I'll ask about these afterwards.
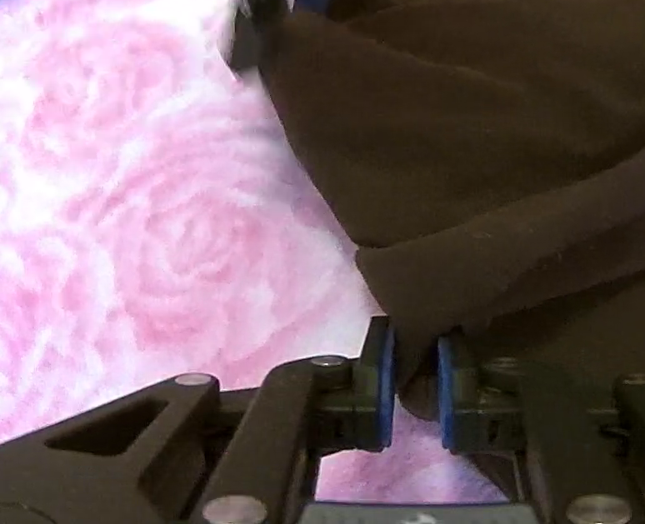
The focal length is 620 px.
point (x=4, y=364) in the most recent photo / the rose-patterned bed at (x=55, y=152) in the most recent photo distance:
113 millimetres
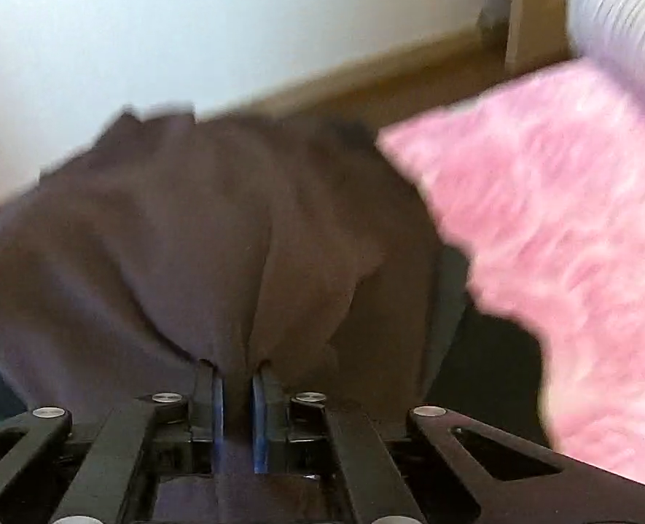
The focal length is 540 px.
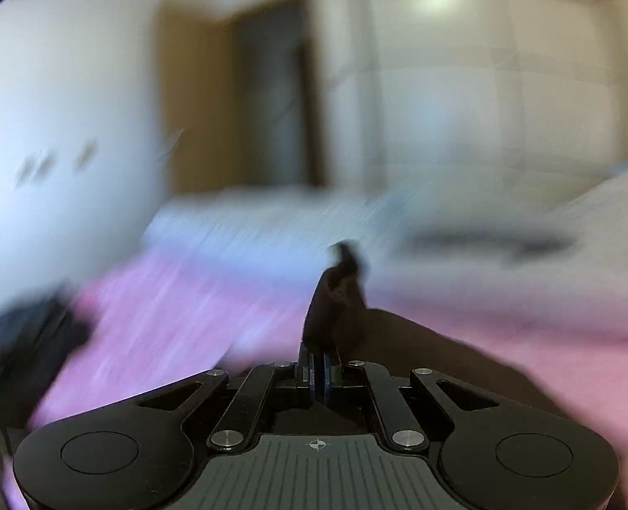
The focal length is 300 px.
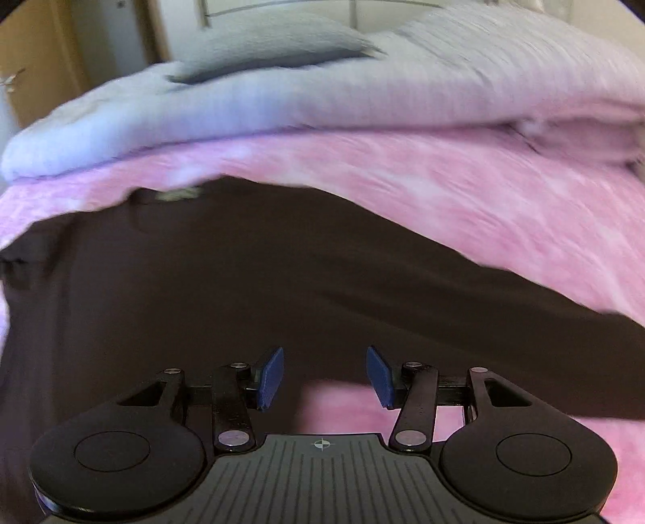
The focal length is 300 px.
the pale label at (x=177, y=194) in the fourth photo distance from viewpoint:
391 millimetres
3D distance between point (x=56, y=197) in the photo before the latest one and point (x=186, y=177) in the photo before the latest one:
864 millimetres
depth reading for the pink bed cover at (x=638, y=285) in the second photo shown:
344 millimetres
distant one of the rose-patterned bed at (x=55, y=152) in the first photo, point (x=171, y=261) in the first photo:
the rose-patterned bed at (x=55, y=152) in the first photo
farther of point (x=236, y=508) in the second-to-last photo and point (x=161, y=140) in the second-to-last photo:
point (x=161, y=140) in the second-to-last photo
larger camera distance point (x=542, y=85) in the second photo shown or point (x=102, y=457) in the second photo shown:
point (x=542, y=85) in the second photo shown
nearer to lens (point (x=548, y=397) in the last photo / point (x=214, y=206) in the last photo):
point (x=548, y=397) in the last photo
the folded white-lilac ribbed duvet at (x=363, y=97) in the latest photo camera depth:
402 millimetres
